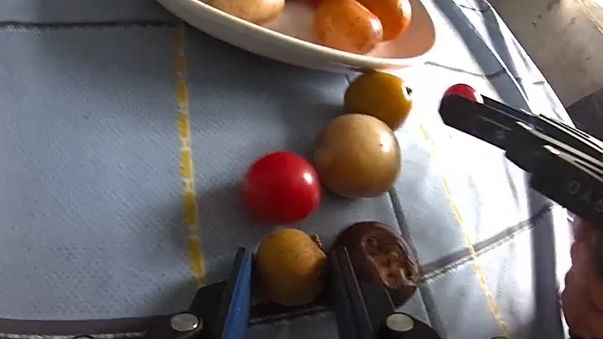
In a horizontally mirrored copy of this shot, the red tomato at 280,186 sits on which side of the yellow-orange fruit at 377,98, left or right?
(1) right
(2) left
1
When handing tools across in bottom-to-top image order, which of the small yellow-brown fruit at 290,267 or the red tomato at 280,186 passes over last?
(1) the red tomato
(2) the small yellow-brown fruit
1
If an outpainting tool extended the scene outward past the dark brown fruit at 379,261, away from the red tomato at 280,186, which border would grow, left or right?
(1) left
(2) right
2
